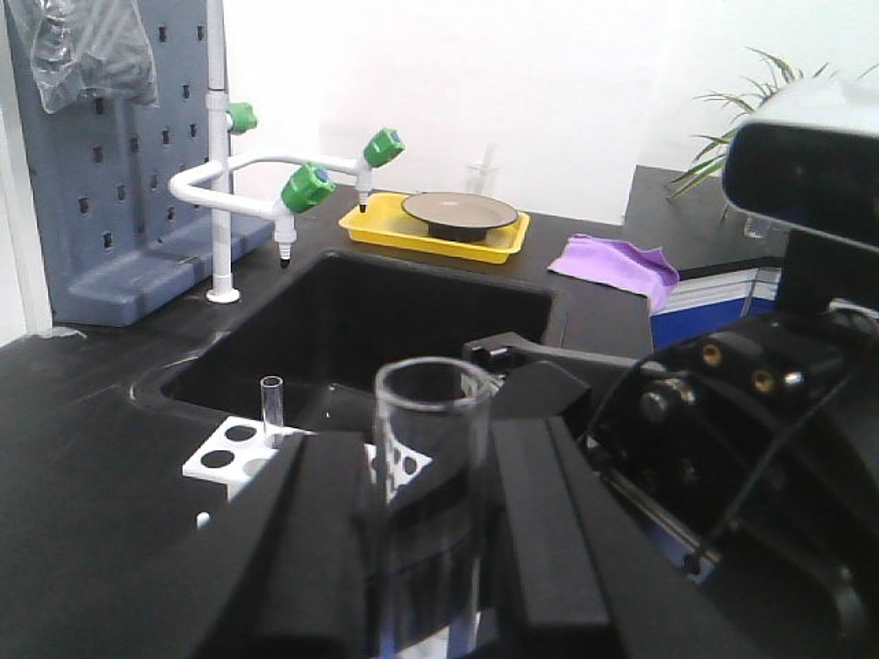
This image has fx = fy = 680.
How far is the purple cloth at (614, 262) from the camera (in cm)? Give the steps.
Real span ~ 20.5 cm
Edges: (568, 243), (673, 287)
Span in pixels = sqrt((673 - 568)**2 + (287 - 243)**2) = 114 px
Distance = focal length * real span / span in pixels = 680 * 20.5 / 114 = 122.3 cm
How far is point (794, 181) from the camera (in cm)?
17.2
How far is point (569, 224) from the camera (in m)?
1.428
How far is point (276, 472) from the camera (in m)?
0.104
